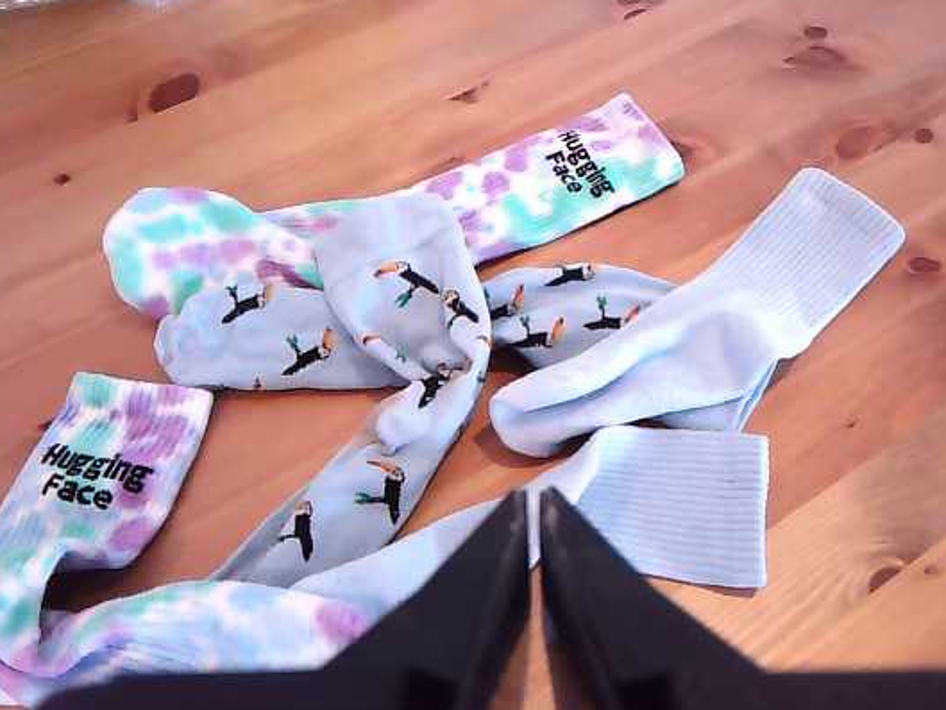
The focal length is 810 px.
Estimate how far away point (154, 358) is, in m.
0.414
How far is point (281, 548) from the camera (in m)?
0.330
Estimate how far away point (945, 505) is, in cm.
34.3
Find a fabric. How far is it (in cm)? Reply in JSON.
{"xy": [95, 489], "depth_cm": 36.3}
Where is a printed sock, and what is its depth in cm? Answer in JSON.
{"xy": [696, 356], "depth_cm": 38.2}
